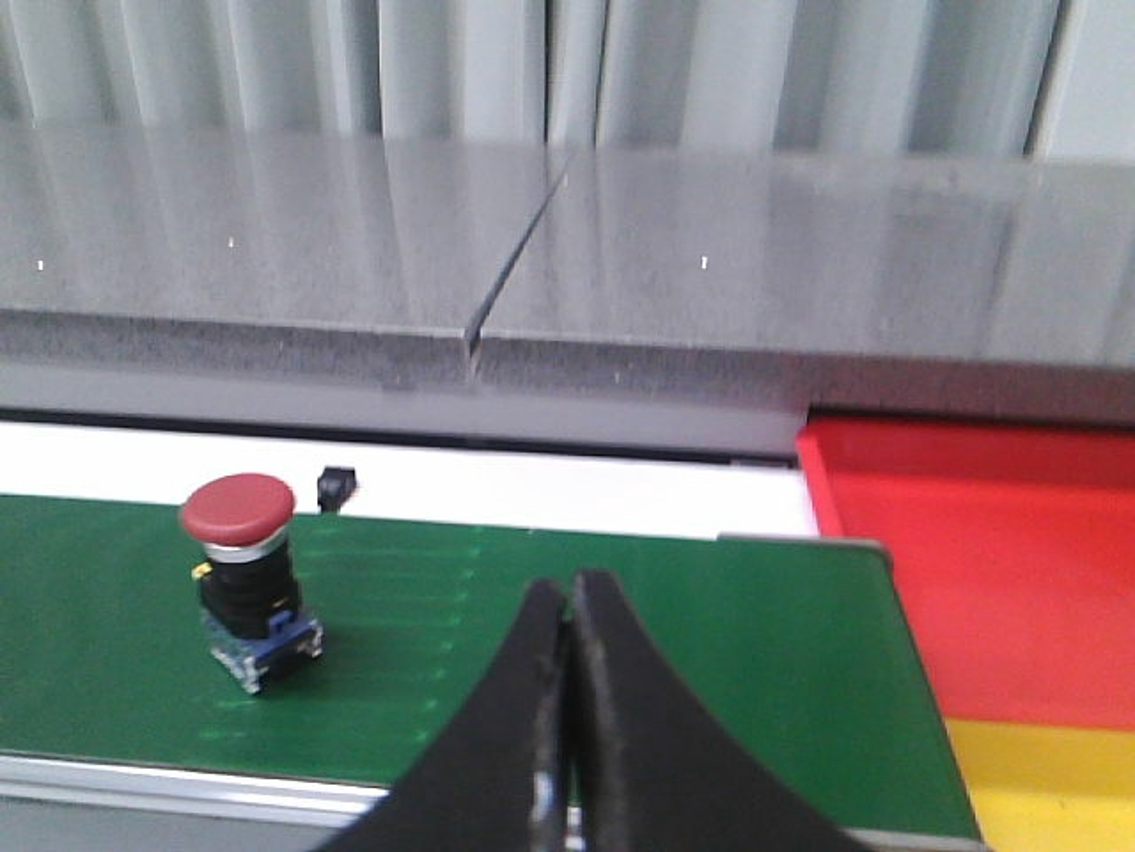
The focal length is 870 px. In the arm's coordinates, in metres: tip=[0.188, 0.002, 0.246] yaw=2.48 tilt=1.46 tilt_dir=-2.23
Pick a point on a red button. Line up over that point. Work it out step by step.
Red button: pixel (245, 575)
Spot straight below the gripper: below the image
Error right in the image ≈ -0.114 m
Error up in the image ≈ 0.152 m
Image right, in the arm's axes = (cos(yaw), sin(yaw)) = (cos(2.48), sin(2.48)) = (-0.789, 0.614)
Image up, in the arm's axes = (-sin(yaw), cos(yaw)) = (-0.614, -0.789)
Move = error right · image right + error up · image up = -0.114 · (-0.789, 0.614) + 0.152 · (-0.614, -0.789) = (-0.003, -0.190) m
New position = tip + move = (0.188, 0.002) + (-0.003, -0.190) = (0.185, -0.188) m
Length of the move = √((-0.003)² + (-0.190)²) = 0.190 m
Lined up to begin with (within 0.02 m)? 0.190 ≥ 0.02, so no
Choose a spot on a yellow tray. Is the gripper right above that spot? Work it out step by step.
Yellow tray: pixel (1054, 781)
Spot straight below the gripper: below the image
Error right in the image ≈ 0.195 m
Error up in the image ≈ 0.166 m
Image right, in the arm's axes = (cos(yaw), sin(yaw)) = (cos(2.48), sin(2.48)) = (-0.789, 0.614)
Image up, in the arm's axes = (-sin(yaw), cos(yaw)) = (-0.614, -0.789)
Move = error right · image right + error up · image up = 0.195 · (-0.789, 0.614) + 0.166 · (-0.614, -0.789) = (-0.256, -0.011) m
New position = tip + move = (0.188, 0.002) + (-0.256, -0.011) = (-0.068, -0.009) m
Length of the move = √((-0.256)² + (-0.011)²) = 0.256 m
Lined up (within 0.02 m)? 0.256 ≥ 0.02, so no
